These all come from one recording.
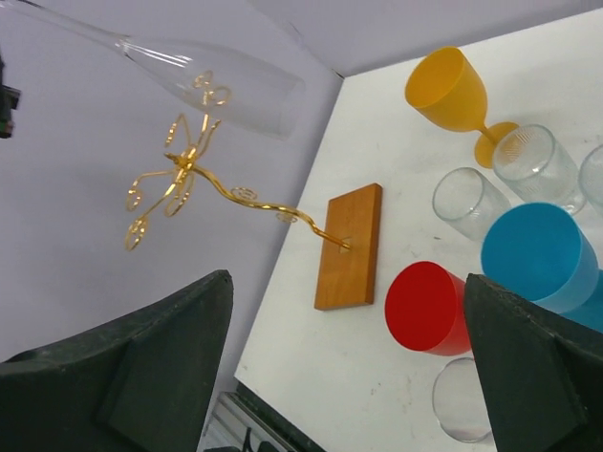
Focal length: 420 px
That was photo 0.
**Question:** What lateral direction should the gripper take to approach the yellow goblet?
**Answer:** right

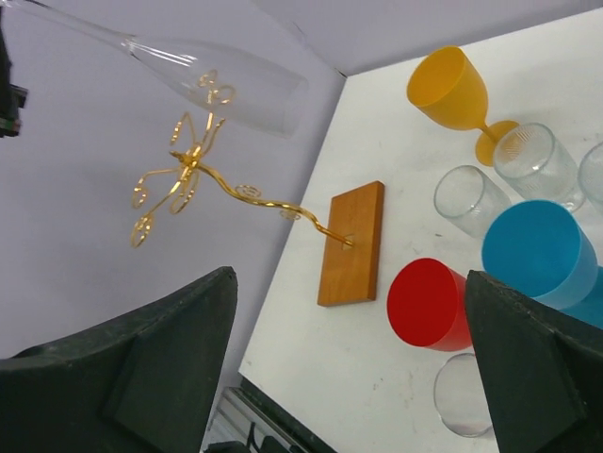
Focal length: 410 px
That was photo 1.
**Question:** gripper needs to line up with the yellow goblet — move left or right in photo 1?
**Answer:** right

